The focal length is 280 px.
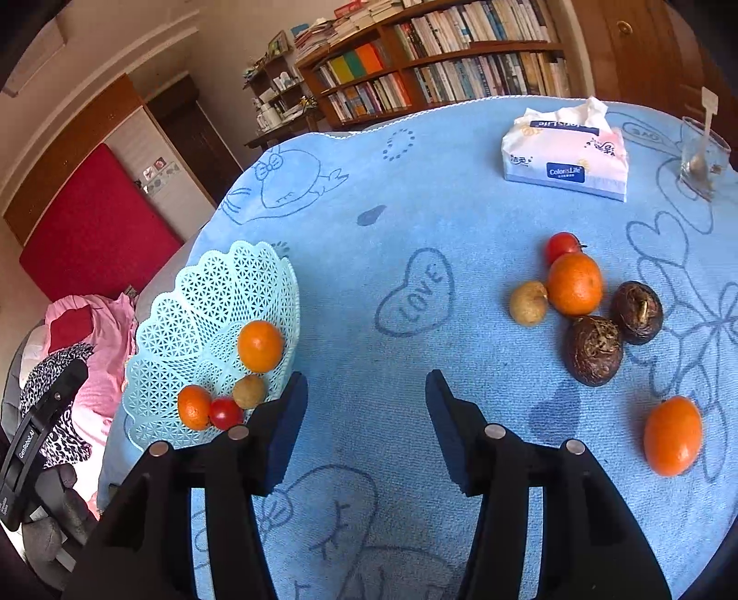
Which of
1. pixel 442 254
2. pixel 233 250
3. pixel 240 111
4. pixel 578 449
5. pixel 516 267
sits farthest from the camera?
pixel 240 111

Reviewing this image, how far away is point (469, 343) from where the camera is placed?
168mm

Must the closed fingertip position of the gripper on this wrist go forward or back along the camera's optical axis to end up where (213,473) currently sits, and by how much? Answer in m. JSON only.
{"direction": "back", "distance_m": 0.073}

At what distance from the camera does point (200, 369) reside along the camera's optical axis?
248 millimetres

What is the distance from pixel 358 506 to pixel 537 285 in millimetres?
166

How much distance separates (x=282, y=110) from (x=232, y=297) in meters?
2.526

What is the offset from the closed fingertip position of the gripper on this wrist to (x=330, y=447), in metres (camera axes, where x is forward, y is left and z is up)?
(0.033, 0.024, -0.054)

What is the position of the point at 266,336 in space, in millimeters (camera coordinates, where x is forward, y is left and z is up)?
(199, 73, -23)

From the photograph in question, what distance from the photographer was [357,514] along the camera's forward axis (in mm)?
129

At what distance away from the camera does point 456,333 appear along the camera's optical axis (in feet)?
0.579

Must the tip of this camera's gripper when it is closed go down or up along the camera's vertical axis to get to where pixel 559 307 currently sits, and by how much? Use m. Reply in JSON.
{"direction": "up", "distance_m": 0.035}

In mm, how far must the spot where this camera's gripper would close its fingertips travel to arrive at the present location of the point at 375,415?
47

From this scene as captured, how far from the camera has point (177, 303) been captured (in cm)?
26.0

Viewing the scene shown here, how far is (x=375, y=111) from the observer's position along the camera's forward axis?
1.448 m

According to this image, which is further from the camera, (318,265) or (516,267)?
(318,265)

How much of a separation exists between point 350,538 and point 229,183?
574.7 cm

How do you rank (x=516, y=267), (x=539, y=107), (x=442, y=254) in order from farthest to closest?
(x=539, y=107) > (x=442, y=254) > (x=516, y=267)

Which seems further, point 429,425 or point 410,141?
point 410,141

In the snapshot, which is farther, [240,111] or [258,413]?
[240,111]

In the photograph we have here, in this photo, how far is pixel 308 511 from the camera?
0.138m

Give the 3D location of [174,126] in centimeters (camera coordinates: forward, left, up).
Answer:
(350.1, 347.8, 322.9)

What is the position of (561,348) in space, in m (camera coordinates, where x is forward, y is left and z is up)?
(0.138, -0.115, -0.026)

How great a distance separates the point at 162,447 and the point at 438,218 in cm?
25.6

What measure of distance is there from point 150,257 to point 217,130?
10.935ft

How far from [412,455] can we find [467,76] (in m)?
1.390

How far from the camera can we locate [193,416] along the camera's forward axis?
18.6 cm

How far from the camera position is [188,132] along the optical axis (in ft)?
12.461
